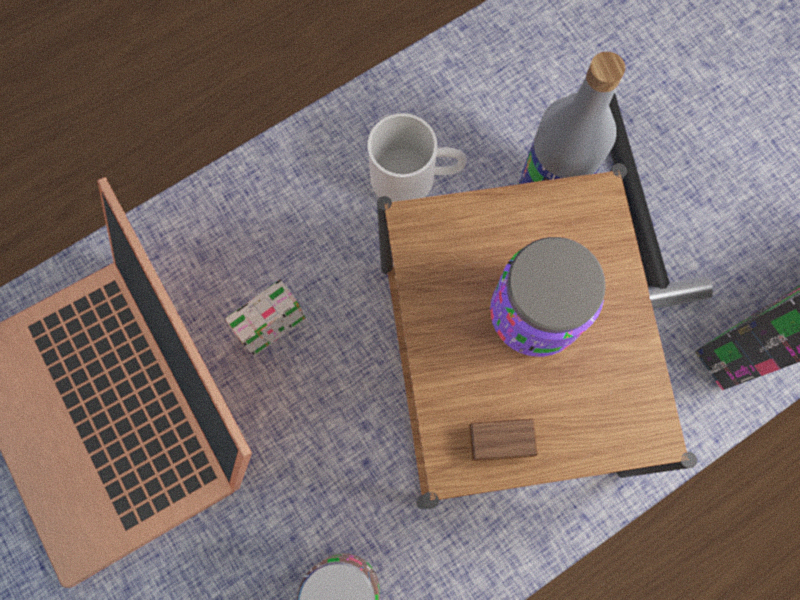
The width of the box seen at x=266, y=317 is 0.072 metres.
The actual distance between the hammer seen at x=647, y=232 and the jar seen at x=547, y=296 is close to 0.366 metres.
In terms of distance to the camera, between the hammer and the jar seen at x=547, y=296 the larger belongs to the hammer.
